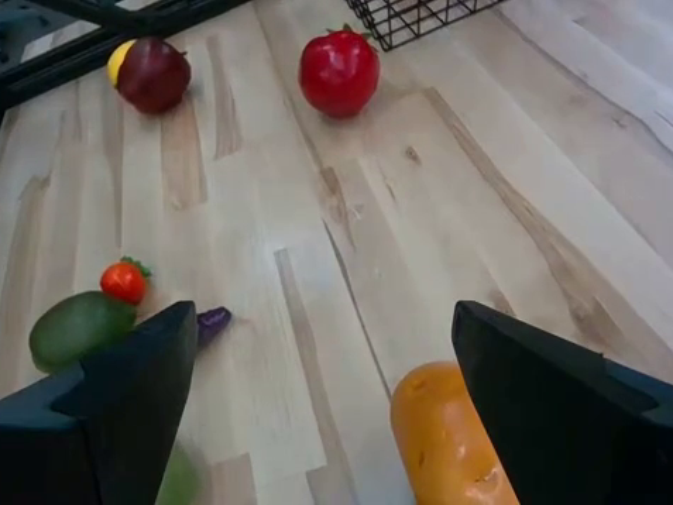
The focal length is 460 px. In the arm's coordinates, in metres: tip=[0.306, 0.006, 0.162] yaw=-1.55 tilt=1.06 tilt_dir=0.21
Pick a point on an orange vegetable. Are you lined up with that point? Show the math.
Orange vegetable: at (456, 474)
Where the gripper would land if lowered vertically: (409, 455)
Gap right in the picture: about 0.019 m
Gap up in the picture: about -0.011 m
Picture right, in the arm's axes = (cos(yaw), sin(yaw)) = (cos(-1.55), sin(-1.55)) = (0.021, -1.000)
Picture up, in the arm's axes = (-sin(yaw), cos(yaw)) = (1.000, 0.021)
Move = gap right * picture right + gap up * picture up = 0.019 * (0.021, -1.000) + (-0.011) * (1.000, 0.021) = (-0.011, -0.019) m
New position = tip + move = (0.306, 0.006) + (-0.011, -0.019) = (0.295, -0.013) m
Distance to move = sqrt((-0.011)^2 + (-0.019)^2) = 0.022 m
Lined up (within 0.02 m)? 0.022 >= 0.02, so no
